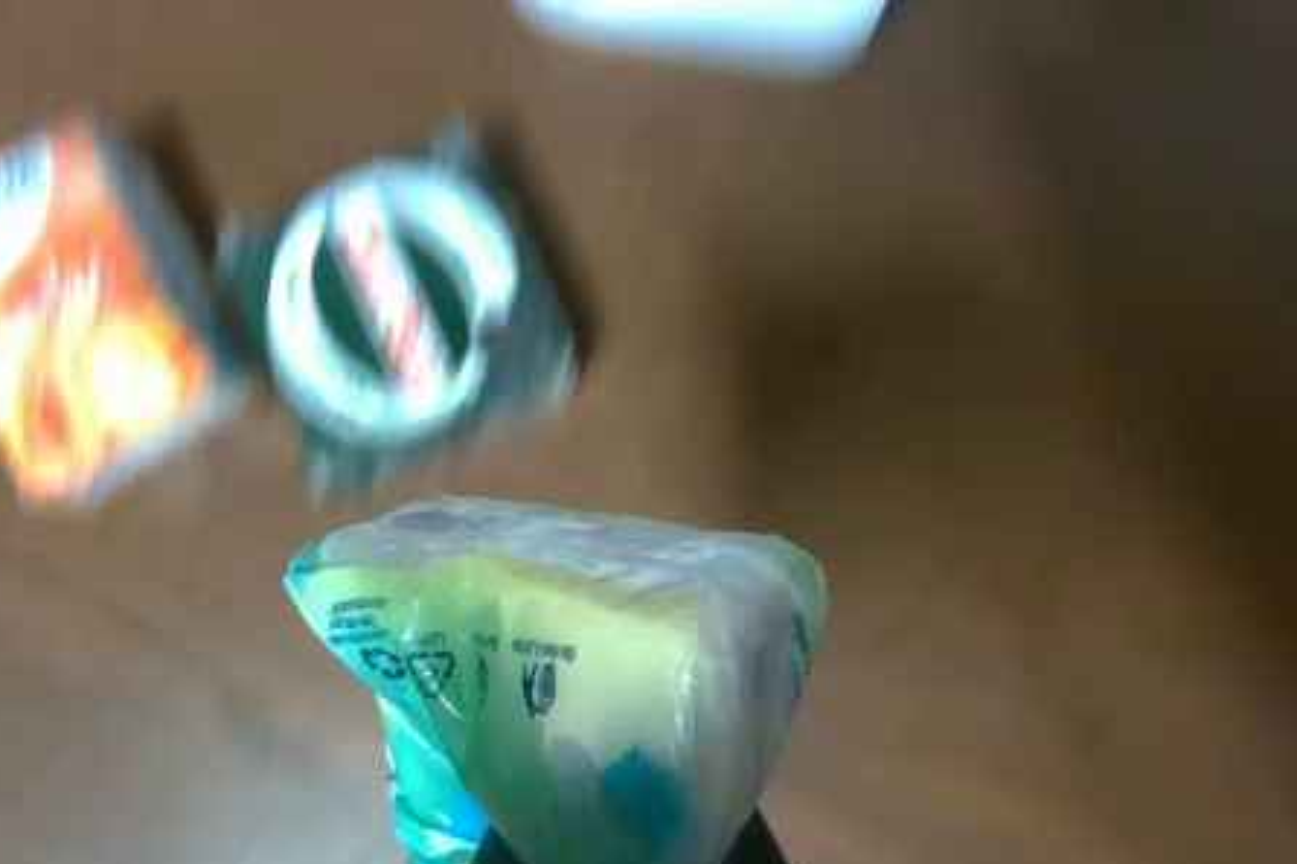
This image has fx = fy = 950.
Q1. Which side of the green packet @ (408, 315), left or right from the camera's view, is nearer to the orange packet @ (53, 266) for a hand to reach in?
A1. left

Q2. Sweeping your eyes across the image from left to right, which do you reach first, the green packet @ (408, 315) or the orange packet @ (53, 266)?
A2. the orange packet

